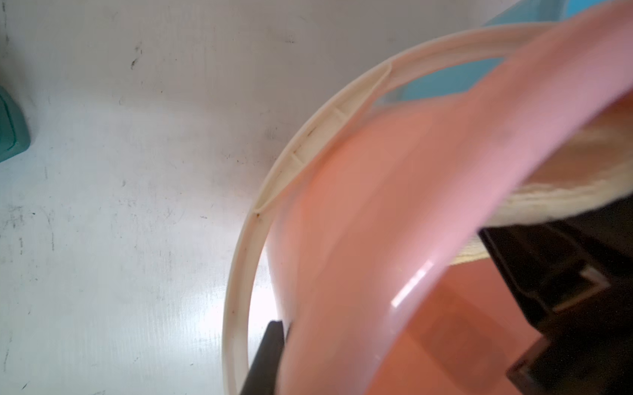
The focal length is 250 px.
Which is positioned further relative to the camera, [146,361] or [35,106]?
[146,361]

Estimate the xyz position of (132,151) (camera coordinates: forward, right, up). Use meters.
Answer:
(0.231, -0.180, 0.042)

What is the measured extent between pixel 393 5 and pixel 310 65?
15.1 cm

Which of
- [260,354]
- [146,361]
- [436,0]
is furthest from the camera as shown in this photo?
[436,0]

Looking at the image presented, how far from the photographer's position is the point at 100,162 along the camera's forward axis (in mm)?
221

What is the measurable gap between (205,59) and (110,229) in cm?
18.5

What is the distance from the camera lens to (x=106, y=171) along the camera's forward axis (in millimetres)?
224

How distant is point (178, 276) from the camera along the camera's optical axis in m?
0.26

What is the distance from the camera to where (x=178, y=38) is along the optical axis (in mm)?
241

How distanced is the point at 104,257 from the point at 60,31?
0.20 metres

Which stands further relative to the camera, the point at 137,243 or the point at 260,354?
the point at 137,243

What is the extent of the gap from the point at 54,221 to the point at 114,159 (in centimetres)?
7.2

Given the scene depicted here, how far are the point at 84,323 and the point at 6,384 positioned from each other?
0.07 meters

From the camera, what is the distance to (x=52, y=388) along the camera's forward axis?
218 millimetres

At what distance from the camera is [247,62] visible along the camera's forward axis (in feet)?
0.89

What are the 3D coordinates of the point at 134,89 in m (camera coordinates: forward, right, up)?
(0.228, -0.177, 0.099)

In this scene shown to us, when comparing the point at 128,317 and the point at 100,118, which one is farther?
the point at 128,317

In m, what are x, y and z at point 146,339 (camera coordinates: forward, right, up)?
(0.247, -0.175, -0.137)

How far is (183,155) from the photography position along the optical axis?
249 mm

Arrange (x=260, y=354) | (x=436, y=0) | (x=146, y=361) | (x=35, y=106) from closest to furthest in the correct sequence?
(x=260, y=354) < (x=35, y=106) < (x=146, y=361) < (x=436, y=0)

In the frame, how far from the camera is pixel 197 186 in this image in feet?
0.84

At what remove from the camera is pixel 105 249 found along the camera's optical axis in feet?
0.75

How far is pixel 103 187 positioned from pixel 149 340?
0.500 feet
